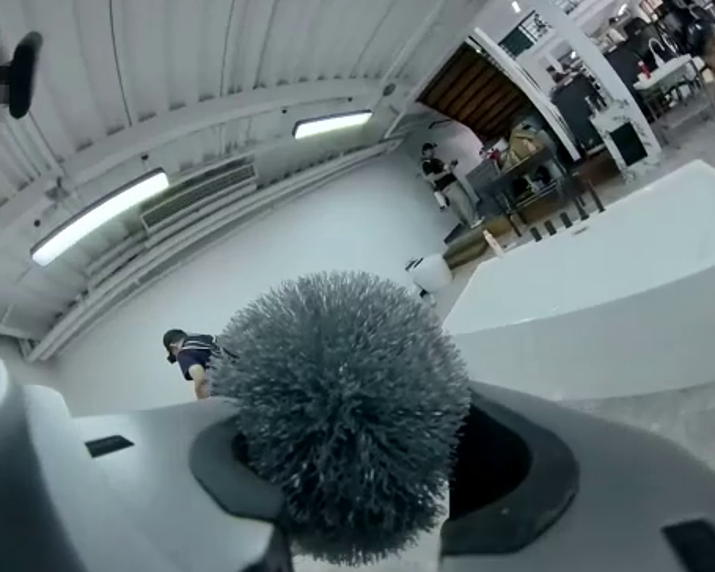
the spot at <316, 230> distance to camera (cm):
319.4
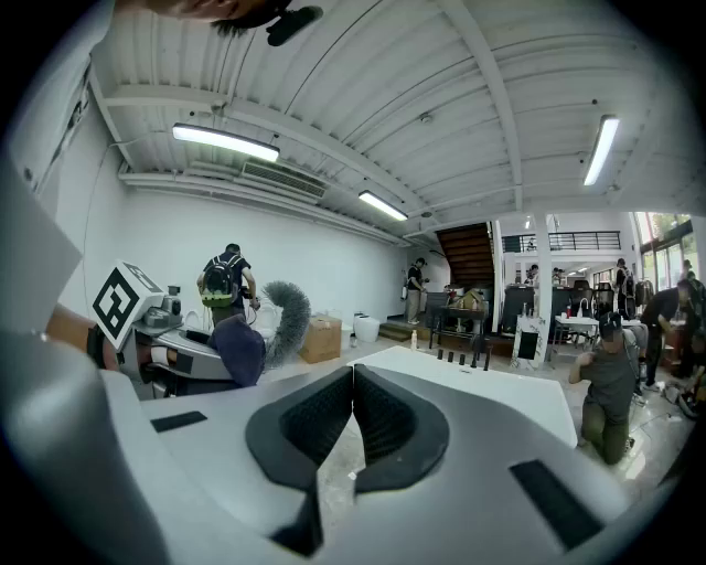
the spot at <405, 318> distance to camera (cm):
414.2
